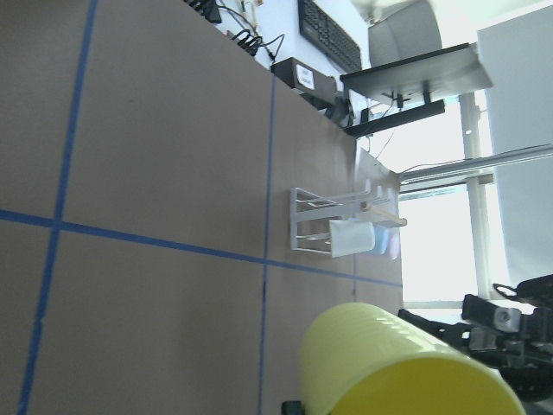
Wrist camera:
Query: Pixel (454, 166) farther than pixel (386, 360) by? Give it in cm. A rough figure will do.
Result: 118cm behind.
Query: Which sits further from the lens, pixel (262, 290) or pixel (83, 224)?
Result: Pixel (262, 290) is further.
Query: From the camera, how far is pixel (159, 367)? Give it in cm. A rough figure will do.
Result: It's about 53cm away.
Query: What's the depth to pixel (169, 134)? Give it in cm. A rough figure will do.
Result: 60cm, roughly.
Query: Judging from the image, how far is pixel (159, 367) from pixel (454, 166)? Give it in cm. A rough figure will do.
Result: My estimate is 117cm.
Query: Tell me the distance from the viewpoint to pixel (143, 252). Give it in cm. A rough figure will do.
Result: It's roughly 54cm from the lens.
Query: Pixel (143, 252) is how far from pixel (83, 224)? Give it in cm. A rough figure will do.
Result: The distance is about 9cm.
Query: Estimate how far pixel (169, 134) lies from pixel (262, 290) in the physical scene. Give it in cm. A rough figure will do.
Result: Best guess: 32cm.
